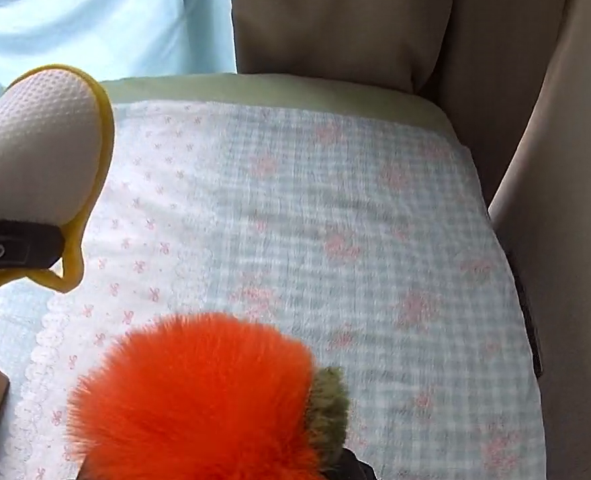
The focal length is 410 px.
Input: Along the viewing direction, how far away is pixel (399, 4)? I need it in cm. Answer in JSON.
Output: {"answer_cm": 58.1}
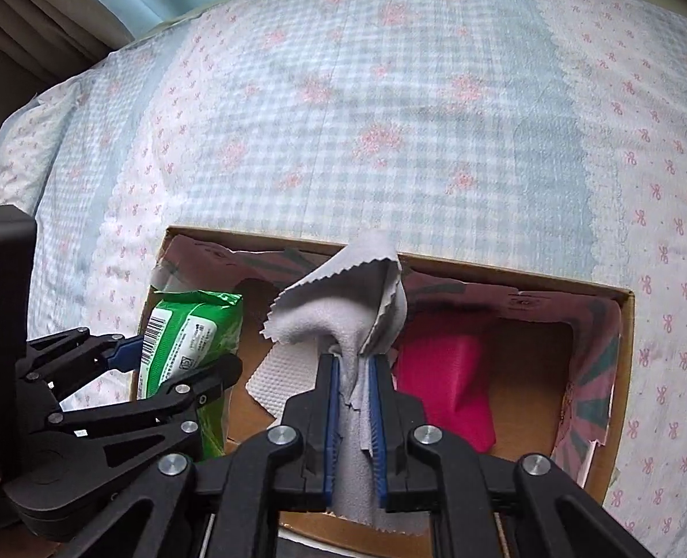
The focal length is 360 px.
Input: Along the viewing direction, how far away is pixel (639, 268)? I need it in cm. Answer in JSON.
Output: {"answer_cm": 22.2}
